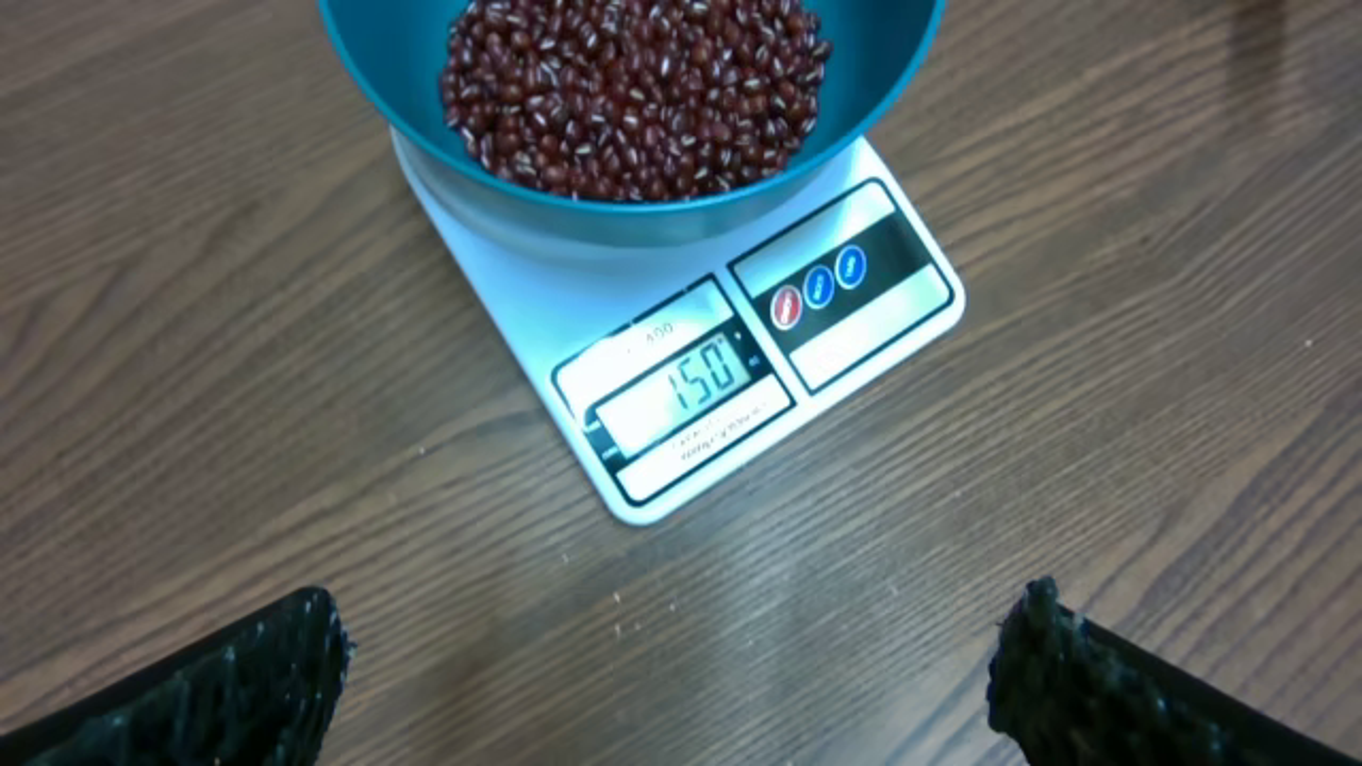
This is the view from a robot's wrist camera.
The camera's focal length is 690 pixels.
(1) I'd like to know the width of the display located at (677, 392). Give it in inches.
Solution: 0.8
(2) Estimate the actual length of the display located at (677, 392). Give it in inches.
Solution: 2.0
(3) What is the true 3D distance from the display located at (677, 392) to the blue bowl located at (390, 32)? Give it in inches.
Solution: 5.5
